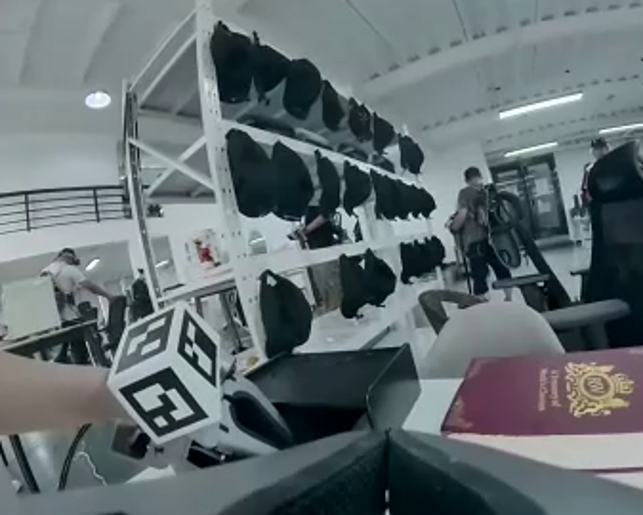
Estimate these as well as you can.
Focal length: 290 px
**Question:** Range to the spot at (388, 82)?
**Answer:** approximately 114.8 in

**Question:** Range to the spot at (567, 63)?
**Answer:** approximately 96.5 in

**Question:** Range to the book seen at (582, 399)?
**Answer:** approximately 6.4 in

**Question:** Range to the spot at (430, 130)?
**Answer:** approximately 172.6 in

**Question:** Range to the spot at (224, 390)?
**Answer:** approximately 10.7 in

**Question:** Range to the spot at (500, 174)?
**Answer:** approximately 170.7 in

